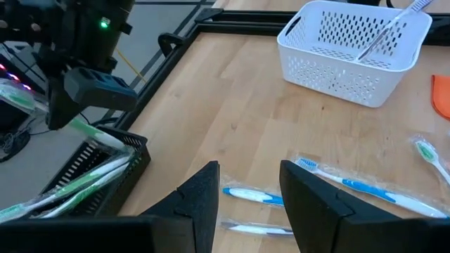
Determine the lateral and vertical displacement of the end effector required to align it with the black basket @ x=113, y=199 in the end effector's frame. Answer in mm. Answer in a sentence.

To line the gripper up with the black basket @ x=113, y=199 in its own frame, it should move 168 mm to the left and 144 mm down.

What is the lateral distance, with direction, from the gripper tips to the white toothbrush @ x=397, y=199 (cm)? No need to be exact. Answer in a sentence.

Relative to the jaws, the side-to-side position of the white toothbrush @ x=397, y=199 is 20 cm to the right.

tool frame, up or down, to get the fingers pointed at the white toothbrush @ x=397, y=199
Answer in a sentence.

To aim directly at the white toothbrush @ x=397, y=199, the end effector must shift, in its own frame, down.

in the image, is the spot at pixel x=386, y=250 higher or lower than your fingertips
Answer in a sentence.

The spot at pixel x=386, y=250 is lower in the image.

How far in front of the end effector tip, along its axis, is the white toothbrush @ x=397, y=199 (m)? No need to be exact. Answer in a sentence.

Projected onto the approach axis, the distance from the fingertips to the white toothbrush @ x=397, y=199 comes to 0.13 m.

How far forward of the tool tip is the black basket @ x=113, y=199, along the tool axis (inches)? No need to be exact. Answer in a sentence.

The approach depth from the fingertips to the black basket @ x=113, y=199 is about 7 in.

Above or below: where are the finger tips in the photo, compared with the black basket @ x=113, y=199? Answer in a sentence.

In the photo, the finger tips are above the black basket @ x=113, y=199.

